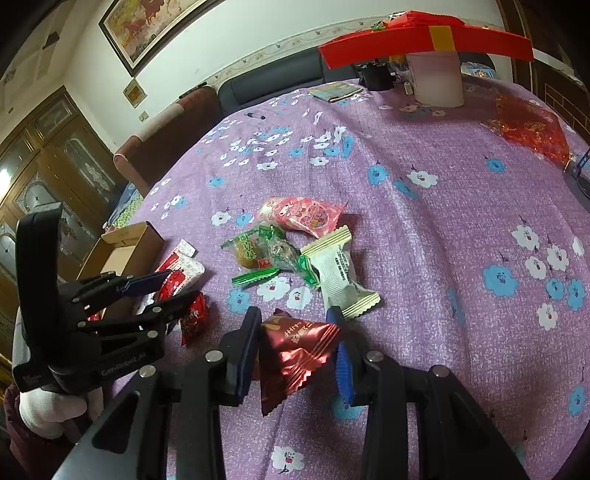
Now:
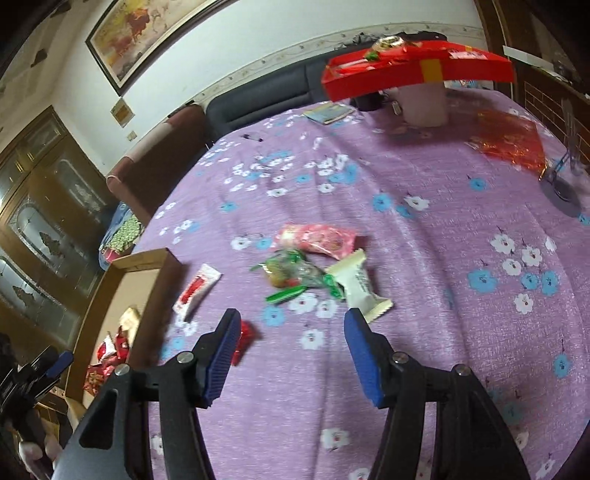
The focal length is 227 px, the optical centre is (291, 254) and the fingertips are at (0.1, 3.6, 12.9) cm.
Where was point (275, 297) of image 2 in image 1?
[242, 279]
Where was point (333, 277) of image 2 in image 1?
[308, 258]
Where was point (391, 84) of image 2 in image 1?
[396, 50]
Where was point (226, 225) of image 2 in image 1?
[210, 199]
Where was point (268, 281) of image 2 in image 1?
[238, 260]
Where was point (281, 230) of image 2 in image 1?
[262, 204]
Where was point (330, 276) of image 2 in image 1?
[305, 257]
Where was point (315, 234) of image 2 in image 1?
[295, 207]
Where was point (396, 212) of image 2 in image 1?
[393, 185]
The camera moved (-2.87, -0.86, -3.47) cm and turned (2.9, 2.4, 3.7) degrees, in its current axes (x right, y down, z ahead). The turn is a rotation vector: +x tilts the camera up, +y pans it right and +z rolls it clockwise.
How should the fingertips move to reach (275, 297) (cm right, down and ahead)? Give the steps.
Same point in image 1: (242, 279)
Lens distortion: small
Corrected for the turn = (242, 279) rotated by (-2.9, -2.4, -3.7) degrees = (234, 294)
Parallax in x = 234 - 275 = -41 px
Pixels from centre = 234 - 291 = -57 px
Depth = (focal length · move right - pixels from centre · move ahead) / parallax = (227 · (-2.87) - (-57) · (-3.47)) / (-41) = (-651.49 - 197.79) / (-41) = -849.28 / (-41) = 20.7 cm
Right of the camera = (x - centre x) · depth / focal length = (275 - 291) · 20.7 / 227 = -1.5 cm
Down from the camera = (y - centre y) · depth / focal length = (297 - 254) · 20.7 / 227 = 3.9 cm
Offset = (right, down, depth) - fingertips = (-1.5, 3.9, 20.7) - (0.1, 3.6, 12.9) = (-1.6, 0.3, 7.8) cm
Would closing now pinch that exact spot? no
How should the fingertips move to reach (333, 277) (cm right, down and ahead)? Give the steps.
Same point in image 1: (308, 258)
Lens distortion: small
Corrected for the turn = (308, 258) rotated by (-2.9, -2.4, -3.7) degrees = (299, 269)
Parallax in x = 299 - 333 = -34 px
Pixels from centre = 299 - 291 = 8 px
Depth = (focal length · move right - pixels from centre · move ahead) / parallax = (227 · (-2.87) - 8 · (-3.47)) / (-34) = (-651.49 - (-27.76)) / (-34) = -623.73 / (-34) = 18.3 cm
Right of the camera = (x - centre x) · depth / focal length = (333 - 291) · 18.3 / 227 = 3.4 cm
Down from the camera = (y - centre y) · depth / focal length = (277 - 254) · 18.3 / 227 = 1.9 cm
Offset = (right, down, depth) - fingertips = (3.4, 1.9, 18.3) - (0.1, 3.6, 12.9) = (3.3, -1.7, 5.4) cm
Would closing now pinch that exact spot? no
